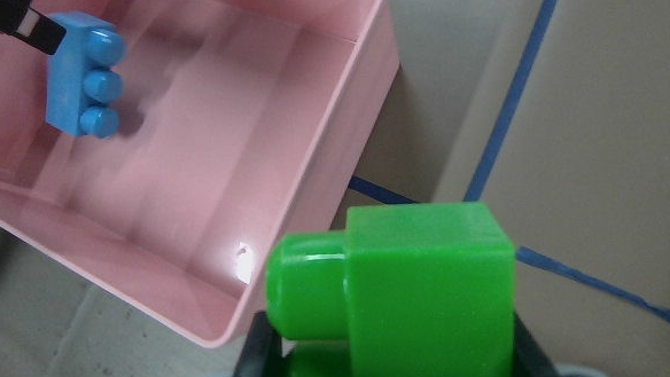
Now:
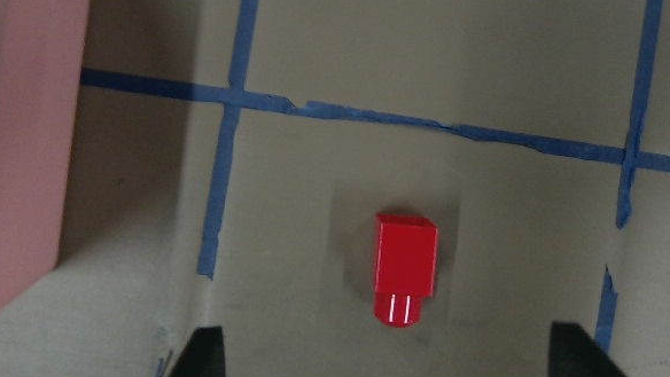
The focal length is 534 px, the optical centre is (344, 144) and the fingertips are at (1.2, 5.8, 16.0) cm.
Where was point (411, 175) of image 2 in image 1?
[607, 343]
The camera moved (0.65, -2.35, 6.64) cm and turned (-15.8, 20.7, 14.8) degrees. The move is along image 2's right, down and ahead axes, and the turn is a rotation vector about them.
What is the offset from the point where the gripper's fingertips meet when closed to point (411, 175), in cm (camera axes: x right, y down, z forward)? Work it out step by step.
Match in image 1: (607, 343)
Lens distortion: small
Corrected for the turn = (607, 343) rotated by (15.8, -20.7, -14.8) degrees = (408, 136)
Shift in y = 136 - 175 = -39 px
Pixels from centre = 136 - 144 = -8 px
Depth = (focal length · move down - pixels from centre · move ahead) / shift = (534 · (-2.35) - (-8) · 6.64) / (-39) = (-1254.9 - (-53.12)) / (-39) = -1201.78 / (-39) = 30.8 cm
Right of the camera = (x - centre x) · depth / focal length = (411 - 344) · 30.8 / 534 = 3.9 cm
Down from the camera = (y - centre y) · depth / focal length = (175 - 144) · 30.8 / 534 = 1.8 cm
From the fingertips = (right, down, depth) - fingertips = (3.9, 1.8, 30.8) - (1.2, 5.8, 16.0) = (2.7, -4.0, 14.8) cm
Would closing now pinch that exact spot? no
